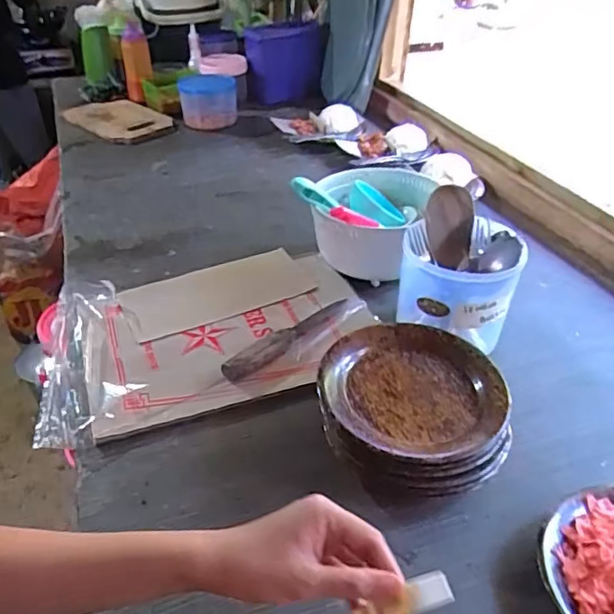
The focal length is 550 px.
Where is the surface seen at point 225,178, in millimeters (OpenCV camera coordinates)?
(-171, -268, 1173)

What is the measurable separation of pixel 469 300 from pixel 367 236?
17.5 cm

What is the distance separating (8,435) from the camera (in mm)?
1806

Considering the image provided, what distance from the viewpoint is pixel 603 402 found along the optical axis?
0.652 metres

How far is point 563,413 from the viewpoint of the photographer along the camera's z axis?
25.12 inches

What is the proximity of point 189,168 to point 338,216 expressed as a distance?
22.11 inches

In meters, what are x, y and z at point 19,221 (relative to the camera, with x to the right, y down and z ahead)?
(-1.011, -0.300, 1.935)

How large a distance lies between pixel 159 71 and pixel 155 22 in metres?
0.149

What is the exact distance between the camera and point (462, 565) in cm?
49.1

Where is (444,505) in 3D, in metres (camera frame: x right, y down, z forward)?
(0.136, 0.195, 0.537)

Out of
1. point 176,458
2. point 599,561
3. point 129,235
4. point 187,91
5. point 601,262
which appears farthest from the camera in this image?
point 187,91

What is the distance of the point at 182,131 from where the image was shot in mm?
1390

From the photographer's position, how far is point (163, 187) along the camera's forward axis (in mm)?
1117

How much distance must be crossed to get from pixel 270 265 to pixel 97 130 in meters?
0.848

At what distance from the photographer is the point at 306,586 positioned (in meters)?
0.364

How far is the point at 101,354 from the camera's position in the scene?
2.338ft

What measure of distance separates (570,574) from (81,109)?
4.955 feet

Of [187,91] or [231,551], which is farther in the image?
[187,91]

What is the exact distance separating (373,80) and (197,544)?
125.3 centimetres

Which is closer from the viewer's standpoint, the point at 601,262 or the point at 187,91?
the point at 601,262

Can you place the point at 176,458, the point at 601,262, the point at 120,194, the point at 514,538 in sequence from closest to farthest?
the point at 514,538, the point at 176,458, the point at 601,262, the point at 120,194

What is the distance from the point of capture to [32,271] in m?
1.874

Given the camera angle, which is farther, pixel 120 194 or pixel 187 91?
pixel 187 91
